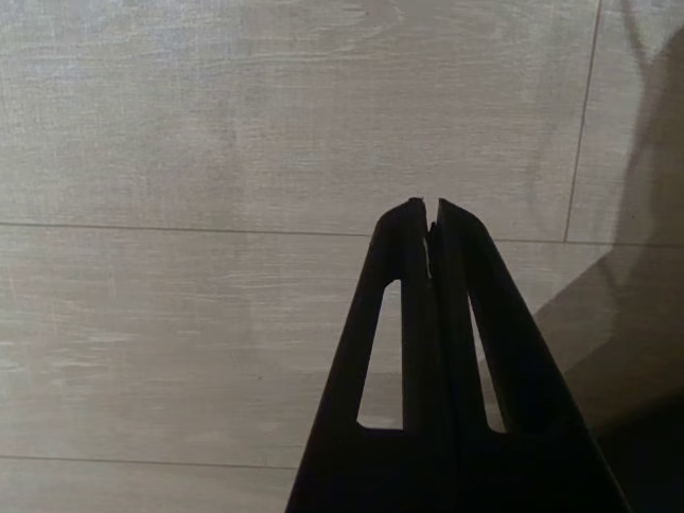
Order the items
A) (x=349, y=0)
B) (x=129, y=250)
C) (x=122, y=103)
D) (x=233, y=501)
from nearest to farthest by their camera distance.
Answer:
(x=349, y=0), (x=122, y=103), (x=129, y=250), (x=233, y=501)

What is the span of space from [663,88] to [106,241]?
36.8cm

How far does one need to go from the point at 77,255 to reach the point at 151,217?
0.061 m

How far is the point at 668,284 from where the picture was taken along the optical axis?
1.499 ft

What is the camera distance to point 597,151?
424 millimetres

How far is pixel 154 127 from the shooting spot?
1.430 feet

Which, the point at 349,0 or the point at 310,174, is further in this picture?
the point at 310,174

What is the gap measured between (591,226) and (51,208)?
13.99 inches

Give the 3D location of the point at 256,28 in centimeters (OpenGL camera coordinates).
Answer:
(-5.0, 13.5, -40.7)

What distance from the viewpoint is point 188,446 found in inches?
21.03

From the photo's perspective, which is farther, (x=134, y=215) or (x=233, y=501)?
(x=233, y=501)

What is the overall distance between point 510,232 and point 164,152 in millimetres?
229

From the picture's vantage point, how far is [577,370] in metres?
0.488

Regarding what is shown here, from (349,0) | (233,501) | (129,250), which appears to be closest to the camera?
(349,0)

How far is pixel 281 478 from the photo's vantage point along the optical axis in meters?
0.541

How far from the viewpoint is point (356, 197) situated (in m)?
0.445

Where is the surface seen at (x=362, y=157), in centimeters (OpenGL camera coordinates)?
(1.3, 6.3, -43.5)

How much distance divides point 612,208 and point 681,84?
3.34 inches

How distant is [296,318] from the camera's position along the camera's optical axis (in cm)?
48.4

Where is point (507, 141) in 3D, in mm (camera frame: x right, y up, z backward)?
(103, 72, -426)

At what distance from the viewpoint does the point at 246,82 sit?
0.421 m

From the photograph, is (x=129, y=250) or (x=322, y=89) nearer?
(x=322, y=89)

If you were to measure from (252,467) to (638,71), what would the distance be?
39.3 centimetres
